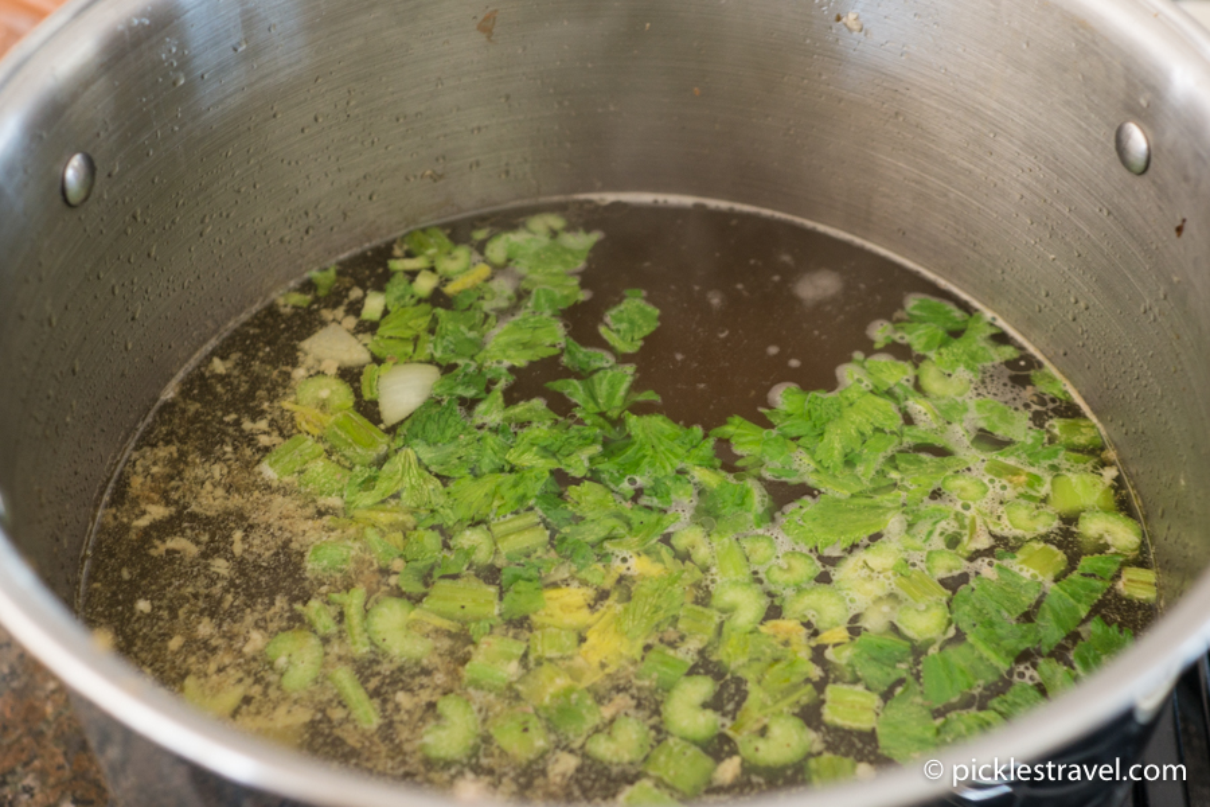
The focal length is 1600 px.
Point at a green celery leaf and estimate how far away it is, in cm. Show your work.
Location: (838, 521)
Edge pixels: (781, 527), (898, 511)
Apparent span = √((898 − 781)² + (527 − 511)²) = 118 px
Actual span ≈ 3.4 cm
Depth = focal length × actual span / apparent span = 1600 × 3.4 / 118 = 46.1 cm
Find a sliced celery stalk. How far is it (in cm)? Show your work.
Location: (463, 600)
Edge pixels: (425, 597), (496, 601)
Apparent span = √((496 − 425)² + (601 − 597)²) = 71 px
Actual span ≈ 2.0 cm
Depth = focal length × actual span / apparent span = 1600 × 2.0 / 71 = 45.1 cm
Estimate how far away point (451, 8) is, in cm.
50.0
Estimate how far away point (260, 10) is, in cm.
46.5
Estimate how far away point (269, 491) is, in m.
0.472
